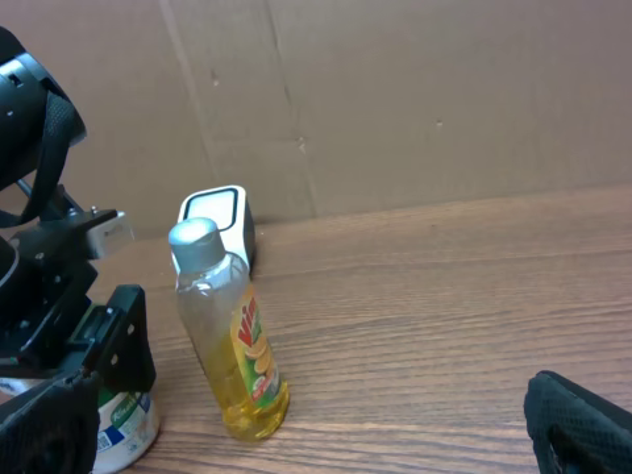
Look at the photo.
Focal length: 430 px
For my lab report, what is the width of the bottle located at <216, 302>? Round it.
5 centimetres
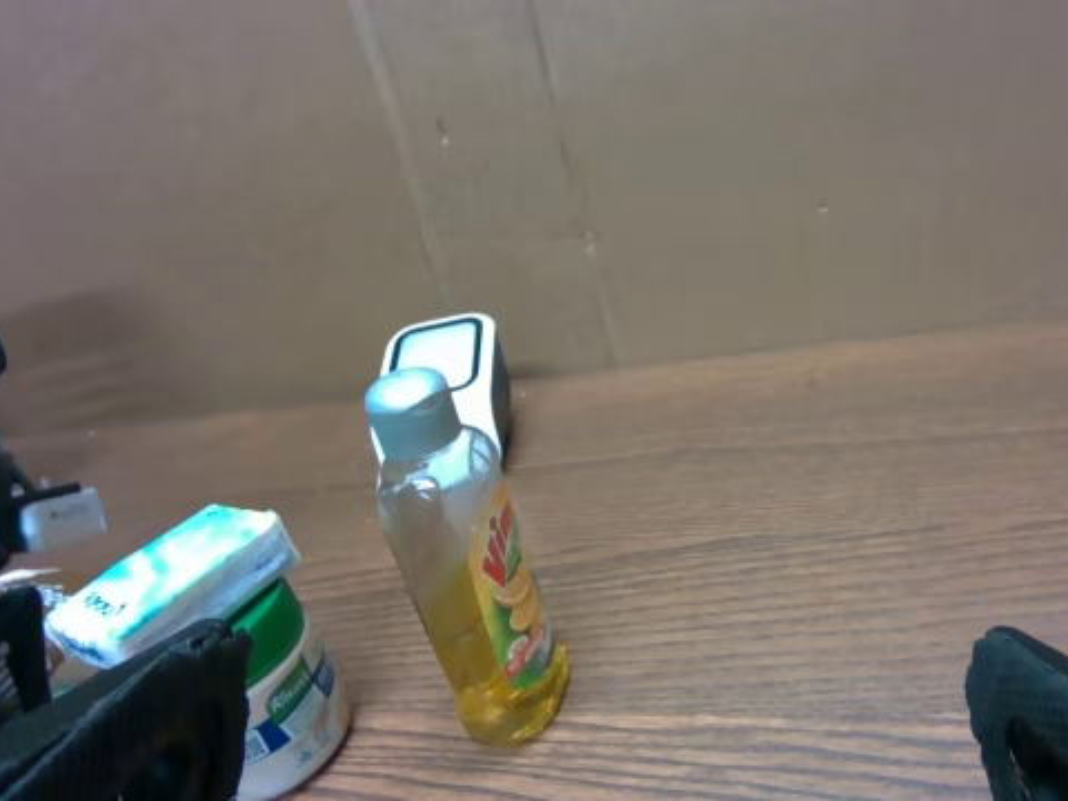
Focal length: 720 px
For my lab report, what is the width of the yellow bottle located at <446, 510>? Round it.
5 centimetres
